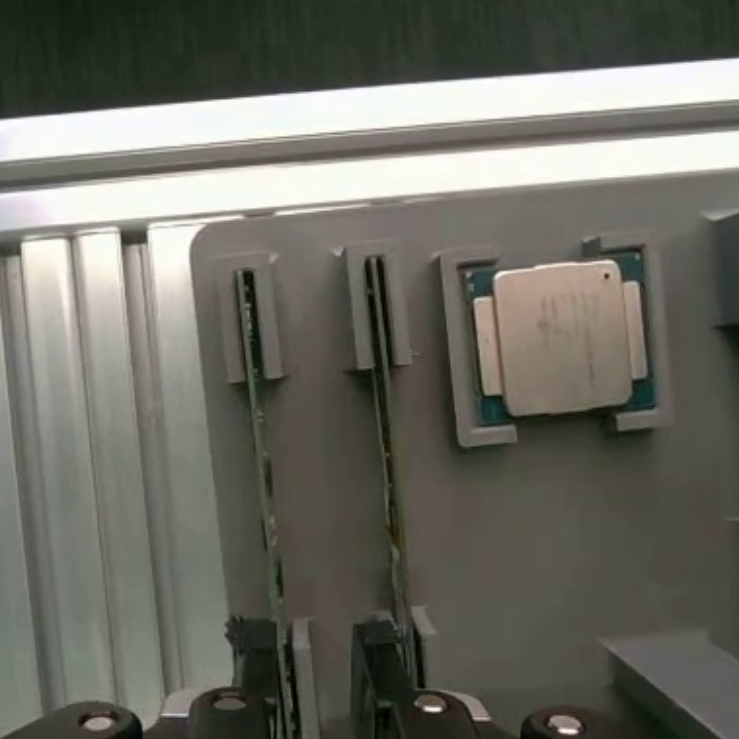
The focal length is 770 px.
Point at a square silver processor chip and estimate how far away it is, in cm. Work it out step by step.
Location: (564, 338)
Edge pixels: (556, 264), (570, 411)
Apparent span = √((570 − 556)² + (411 − 264)²) = 148 px
Actual span ≈ 4.3 cm
Distance = focal length × actual span ÷ apparent span = 770 × 4.3 ÷ 148 = 22.4 cm
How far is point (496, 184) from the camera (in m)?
0.24
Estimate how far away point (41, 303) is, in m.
0.24
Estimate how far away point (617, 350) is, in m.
0.22
